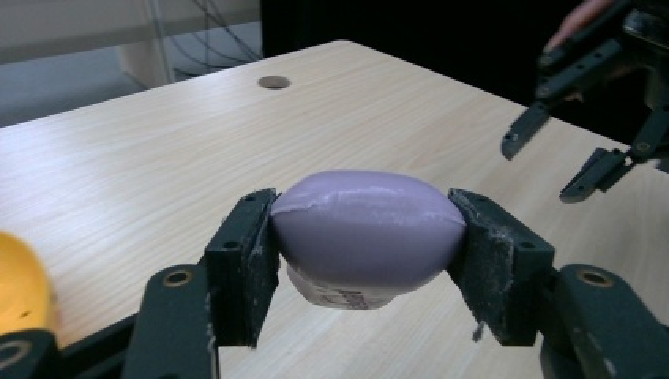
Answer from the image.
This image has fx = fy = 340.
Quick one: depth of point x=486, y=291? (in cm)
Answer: Somewhere near 7.6 centimeters.
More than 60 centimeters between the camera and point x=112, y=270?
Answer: no
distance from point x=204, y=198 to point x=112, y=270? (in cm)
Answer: Approximately 9.5 centimeters.
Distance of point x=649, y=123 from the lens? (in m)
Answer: The camera is 0.189 meters from point x=649, y=123.
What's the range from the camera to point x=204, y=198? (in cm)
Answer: It's about 31.7 centimeters away.
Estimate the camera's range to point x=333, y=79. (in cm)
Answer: About 55.4 centimeters.
